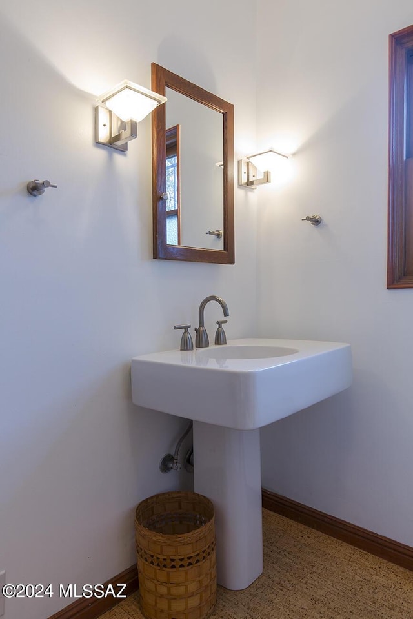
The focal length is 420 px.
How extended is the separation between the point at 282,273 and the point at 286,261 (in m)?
0.06

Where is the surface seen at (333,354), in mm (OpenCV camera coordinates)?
(445, 158, 1476)

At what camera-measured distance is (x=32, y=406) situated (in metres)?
1.21

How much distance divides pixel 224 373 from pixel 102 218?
2.14 feet

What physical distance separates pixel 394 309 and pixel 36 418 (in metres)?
1.28

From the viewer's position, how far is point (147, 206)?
4.96ft

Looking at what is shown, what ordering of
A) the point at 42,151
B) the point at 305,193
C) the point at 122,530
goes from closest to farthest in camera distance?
the point at 42,151
the point at 122,530
the point at 305,193

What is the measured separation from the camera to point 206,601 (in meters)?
1.34

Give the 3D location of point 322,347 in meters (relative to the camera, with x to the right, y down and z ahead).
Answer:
(0.43, 0.14, 1.55)

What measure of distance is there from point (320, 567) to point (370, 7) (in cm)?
212

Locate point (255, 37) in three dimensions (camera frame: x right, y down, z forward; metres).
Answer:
(0.23, -1.28, 1.98)

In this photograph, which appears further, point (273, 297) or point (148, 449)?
point (273, 297)

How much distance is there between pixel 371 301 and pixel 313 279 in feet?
0.90

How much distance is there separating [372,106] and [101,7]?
3.36 ft

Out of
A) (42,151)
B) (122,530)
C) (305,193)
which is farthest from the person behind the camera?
(305,193)

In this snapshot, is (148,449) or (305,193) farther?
(305,193)

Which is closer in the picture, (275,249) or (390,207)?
(390,207)

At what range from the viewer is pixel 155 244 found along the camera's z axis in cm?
151

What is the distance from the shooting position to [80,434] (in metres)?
1.32

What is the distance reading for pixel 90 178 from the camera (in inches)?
52.7

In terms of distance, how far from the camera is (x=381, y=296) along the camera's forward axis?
1600mm

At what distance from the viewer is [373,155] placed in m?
1.60

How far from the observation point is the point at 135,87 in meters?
1.25
